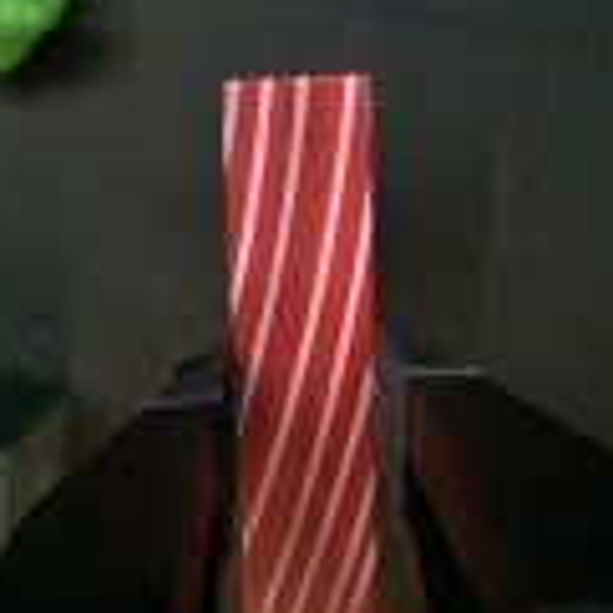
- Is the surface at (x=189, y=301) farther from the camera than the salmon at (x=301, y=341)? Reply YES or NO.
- YES
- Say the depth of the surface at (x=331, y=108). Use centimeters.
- About 12.5 centimeters
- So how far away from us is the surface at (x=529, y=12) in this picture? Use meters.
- About 0.177 meters
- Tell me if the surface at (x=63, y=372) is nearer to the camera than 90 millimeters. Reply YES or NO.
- NO
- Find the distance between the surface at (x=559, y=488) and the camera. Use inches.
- About 3.5 inches
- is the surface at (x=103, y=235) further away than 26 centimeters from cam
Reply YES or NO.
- NO
